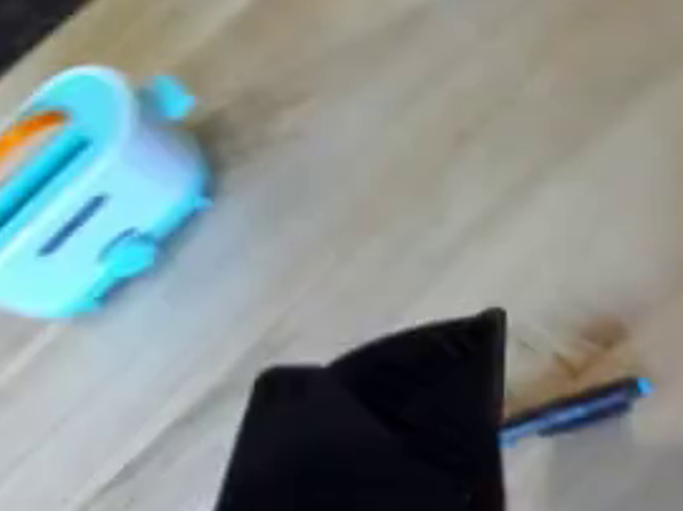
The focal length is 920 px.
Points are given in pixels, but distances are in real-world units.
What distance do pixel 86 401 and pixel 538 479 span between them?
0.263 m

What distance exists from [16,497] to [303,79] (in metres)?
0.285

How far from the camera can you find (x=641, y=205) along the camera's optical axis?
0.449 metres

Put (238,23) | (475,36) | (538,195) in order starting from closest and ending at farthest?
(538,195), (475,36), (238,23)

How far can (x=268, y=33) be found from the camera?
1.863 feet

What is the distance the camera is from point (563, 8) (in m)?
0.494

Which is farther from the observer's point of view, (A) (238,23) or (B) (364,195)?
(A) (238,23)

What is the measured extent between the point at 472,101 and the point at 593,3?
0.085 metres

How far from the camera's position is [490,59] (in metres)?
0.504

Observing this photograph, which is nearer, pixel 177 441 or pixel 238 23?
pixel 177 441

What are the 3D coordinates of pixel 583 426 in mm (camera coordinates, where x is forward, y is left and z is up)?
(435, -117, -84)

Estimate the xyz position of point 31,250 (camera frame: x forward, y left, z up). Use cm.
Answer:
(51.4, 15.7, 0.3)

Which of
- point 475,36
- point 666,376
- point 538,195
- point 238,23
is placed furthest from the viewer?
point 238,23

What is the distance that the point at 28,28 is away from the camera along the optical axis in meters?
1.841

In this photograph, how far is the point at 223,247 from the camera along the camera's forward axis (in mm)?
541

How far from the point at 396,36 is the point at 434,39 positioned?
2.3 cm

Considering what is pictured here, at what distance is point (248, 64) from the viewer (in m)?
0.568

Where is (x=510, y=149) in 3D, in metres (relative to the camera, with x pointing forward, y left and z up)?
(0.486, -0.091, 0.057)

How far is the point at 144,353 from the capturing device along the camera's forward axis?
545 mm

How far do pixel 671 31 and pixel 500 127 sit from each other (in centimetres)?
10.5

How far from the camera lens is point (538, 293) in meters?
0.460

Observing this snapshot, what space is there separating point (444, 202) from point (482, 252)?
36 mm
